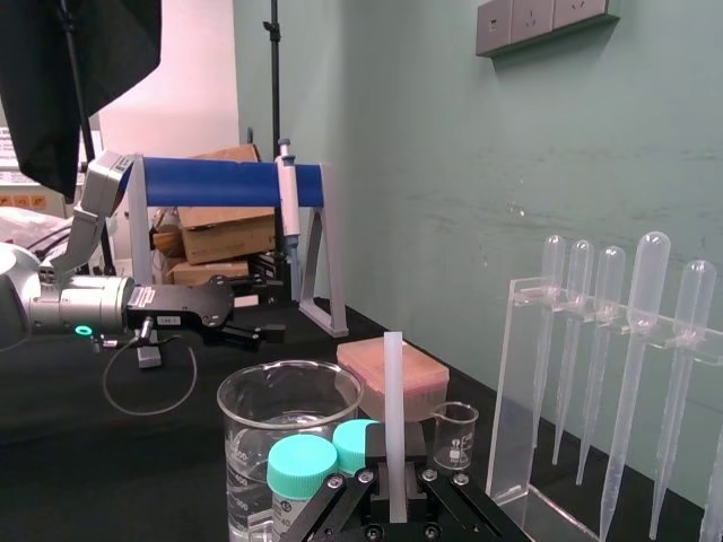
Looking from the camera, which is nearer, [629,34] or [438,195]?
[629,34]

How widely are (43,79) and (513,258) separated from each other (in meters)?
1.146

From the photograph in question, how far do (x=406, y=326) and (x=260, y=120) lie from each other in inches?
61.13

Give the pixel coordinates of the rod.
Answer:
[394, 419]

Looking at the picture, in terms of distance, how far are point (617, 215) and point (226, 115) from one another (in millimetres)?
2446

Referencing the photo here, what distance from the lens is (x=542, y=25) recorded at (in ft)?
2.349

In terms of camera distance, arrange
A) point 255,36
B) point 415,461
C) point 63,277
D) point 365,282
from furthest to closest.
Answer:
point 255,36
point 365,282
point 63,277
point 415,461

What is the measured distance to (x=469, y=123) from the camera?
3.093 ft

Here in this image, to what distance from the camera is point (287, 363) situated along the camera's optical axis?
1.101 ft

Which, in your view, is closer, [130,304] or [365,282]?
[130,304]

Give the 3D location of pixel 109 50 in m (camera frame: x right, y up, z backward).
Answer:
(-0.642, 0.571, -1.101)

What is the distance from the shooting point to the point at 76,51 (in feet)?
3.439

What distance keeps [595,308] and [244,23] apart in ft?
8.578

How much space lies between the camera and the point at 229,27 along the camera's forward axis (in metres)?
2.521

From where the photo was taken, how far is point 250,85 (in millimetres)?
2384

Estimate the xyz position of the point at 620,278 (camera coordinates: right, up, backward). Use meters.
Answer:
(0.148, 0.000, -0.257)

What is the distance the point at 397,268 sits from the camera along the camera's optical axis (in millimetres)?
1254

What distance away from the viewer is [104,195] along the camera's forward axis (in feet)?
1.139
